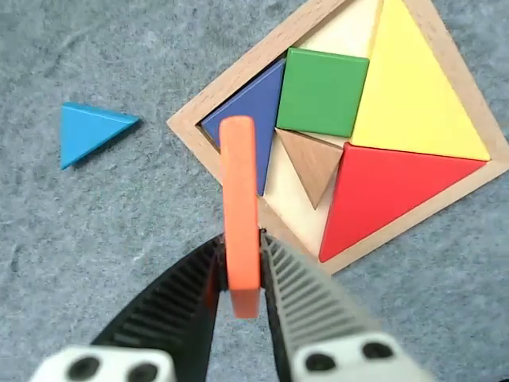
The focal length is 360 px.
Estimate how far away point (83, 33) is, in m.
0.163
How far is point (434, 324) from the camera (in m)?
0.229
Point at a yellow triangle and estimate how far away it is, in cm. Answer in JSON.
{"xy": [410, 109], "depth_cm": 16.5}
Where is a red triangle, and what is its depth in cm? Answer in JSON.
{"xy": [380, 183], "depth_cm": 17.9}
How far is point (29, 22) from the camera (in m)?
0.161
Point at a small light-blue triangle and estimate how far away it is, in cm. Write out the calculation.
Location: (87, 126)
Endpoints: (73, 103), (100, 145)
Size in the image = √((100 - 73)² + (145 - 103)²) = 50 px
Physical size ≈ 2.2 cm
Distance = focal length · physical size / size in the image = 360 · 2.2 / 50 = 15.8 cm
